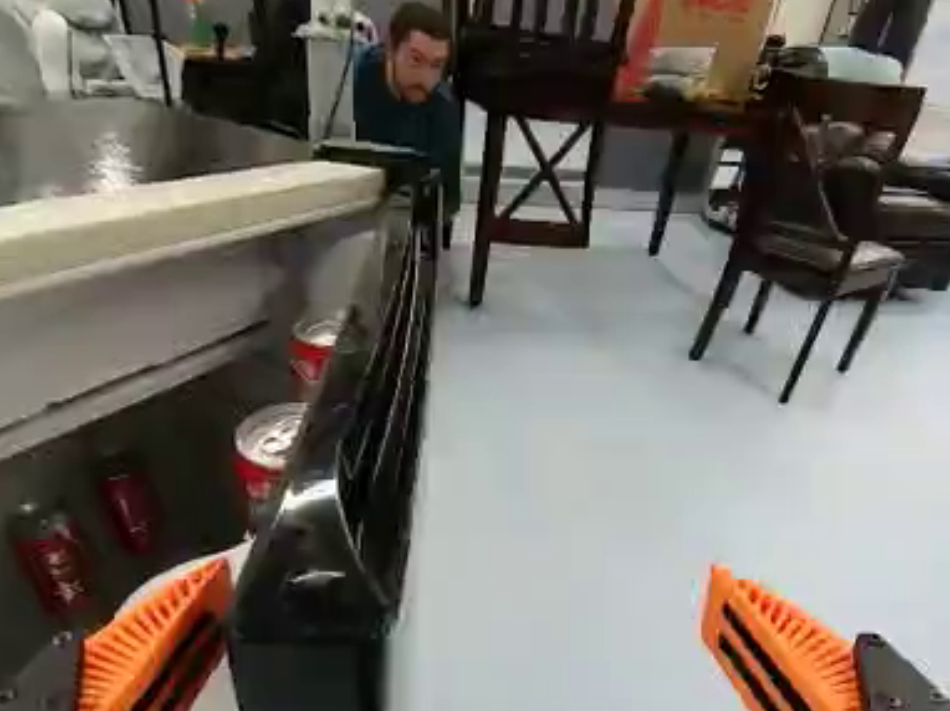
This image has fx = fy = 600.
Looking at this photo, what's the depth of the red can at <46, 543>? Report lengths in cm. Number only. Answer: 52.6
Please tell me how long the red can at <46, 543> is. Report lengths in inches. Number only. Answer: 4.5
